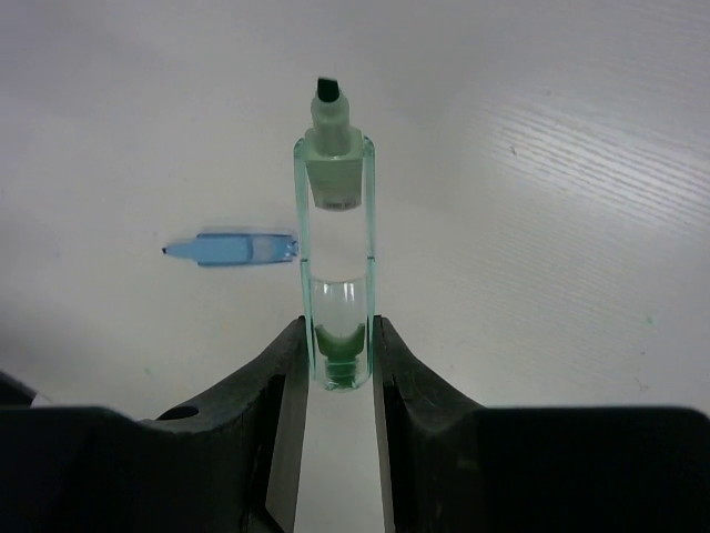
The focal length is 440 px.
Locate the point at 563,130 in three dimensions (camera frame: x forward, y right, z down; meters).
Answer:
(0.282, 0.133, -0.090)

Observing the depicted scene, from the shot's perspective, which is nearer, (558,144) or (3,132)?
(558,144)

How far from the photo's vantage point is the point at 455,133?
29.8cm

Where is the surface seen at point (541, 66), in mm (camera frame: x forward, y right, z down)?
(281, 120, -132)

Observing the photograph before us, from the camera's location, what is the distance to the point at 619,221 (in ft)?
0.914

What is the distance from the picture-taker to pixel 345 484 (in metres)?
0.342

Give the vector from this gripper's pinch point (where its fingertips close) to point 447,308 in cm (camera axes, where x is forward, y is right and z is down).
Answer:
(16.1, 6.9, 0.8)

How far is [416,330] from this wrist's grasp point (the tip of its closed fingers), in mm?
176

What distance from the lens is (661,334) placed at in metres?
0.279

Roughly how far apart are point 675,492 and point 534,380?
0.967 ft

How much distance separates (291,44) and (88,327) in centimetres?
29.6

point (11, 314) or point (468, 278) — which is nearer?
point (468, 278)

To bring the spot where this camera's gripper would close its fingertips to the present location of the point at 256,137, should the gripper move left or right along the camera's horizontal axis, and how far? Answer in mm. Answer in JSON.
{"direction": "left", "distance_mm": 71}

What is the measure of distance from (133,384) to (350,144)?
34.0 centimetres

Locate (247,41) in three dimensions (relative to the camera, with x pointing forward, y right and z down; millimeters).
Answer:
(328, -82, -172)

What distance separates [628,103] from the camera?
27.1cm

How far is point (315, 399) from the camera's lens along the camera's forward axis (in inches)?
13.43

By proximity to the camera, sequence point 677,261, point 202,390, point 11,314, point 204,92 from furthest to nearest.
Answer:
point 11,314 → point 202,390 → point 204,92 → point 677,261

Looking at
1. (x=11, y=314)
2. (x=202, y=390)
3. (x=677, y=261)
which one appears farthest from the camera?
(x=11, y=314)

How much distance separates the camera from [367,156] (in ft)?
0.469

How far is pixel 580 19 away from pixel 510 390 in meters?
0.246

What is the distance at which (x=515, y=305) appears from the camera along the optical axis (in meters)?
0.299

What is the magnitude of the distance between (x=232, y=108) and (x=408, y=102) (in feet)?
0.445

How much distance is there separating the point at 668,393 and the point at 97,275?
44.6cm

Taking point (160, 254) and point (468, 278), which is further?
point (160, 254)

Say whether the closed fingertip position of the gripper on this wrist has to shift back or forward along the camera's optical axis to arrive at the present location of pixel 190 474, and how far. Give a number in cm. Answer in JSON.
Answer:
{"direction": "back", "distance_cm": 9.8}

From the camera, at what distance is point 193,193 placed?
1.148ft
